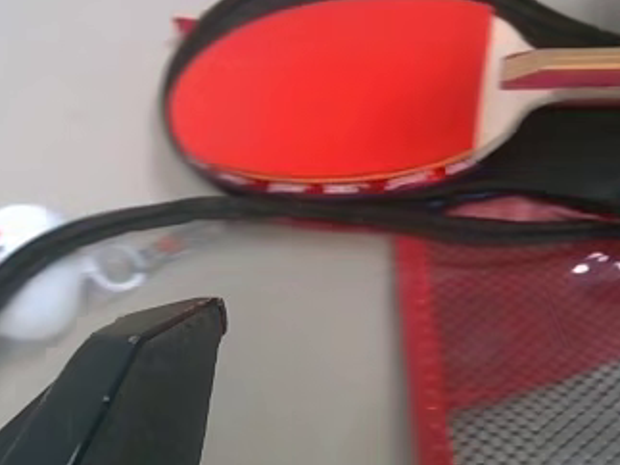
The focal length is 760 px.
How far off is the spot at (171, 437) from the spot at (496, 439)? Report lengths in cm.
Approx. 14.0 cm
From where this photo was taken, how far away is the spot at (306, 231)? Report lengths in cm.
Approx. 27.7 cm
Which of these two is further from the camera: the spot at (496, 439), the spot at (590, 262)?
The spot at (590, 262)
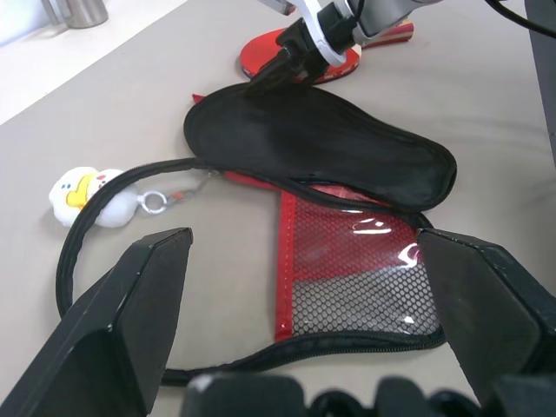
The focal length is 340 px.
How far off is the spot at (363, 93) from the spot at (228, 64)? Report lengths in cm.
Approx. 18.2 cm
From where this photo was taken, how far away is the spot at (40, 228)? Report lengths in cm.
Approx. 27.0 cm
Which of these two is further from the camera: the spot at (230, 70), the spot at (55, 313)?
The spot at (230, 70)
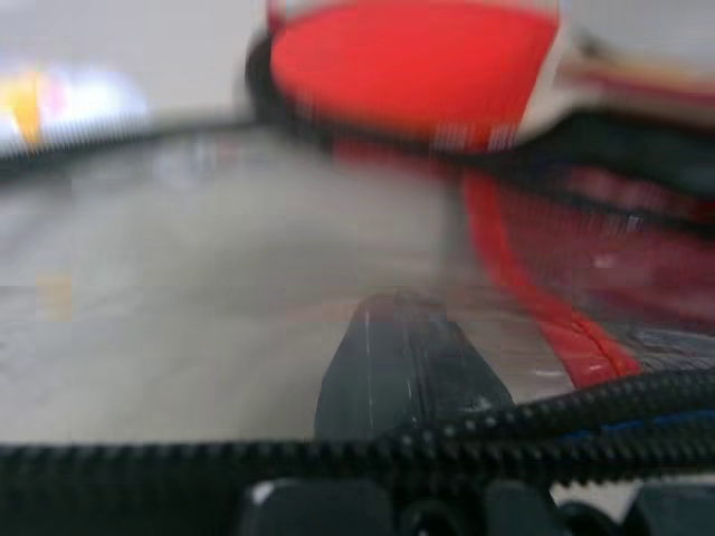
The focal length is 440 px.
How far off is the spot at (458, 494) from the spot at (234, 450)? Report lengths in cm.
Approx. 3.2 cm
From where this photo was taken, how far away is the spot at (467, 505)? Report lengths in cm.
Approx. 5.9 cm
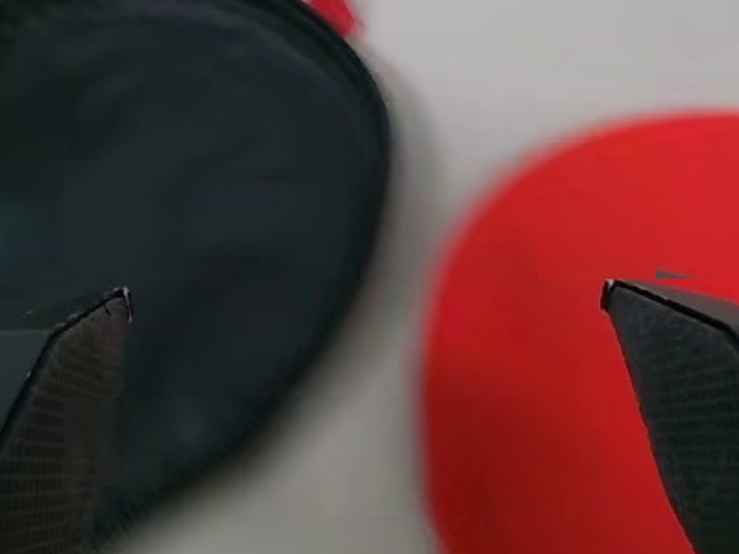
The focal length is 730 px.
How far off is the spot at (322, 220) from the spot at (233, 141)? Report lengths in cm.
Approx. 4.0 cm
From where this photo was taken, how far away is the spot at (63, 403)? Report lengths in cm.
Approx. 7.5 cm
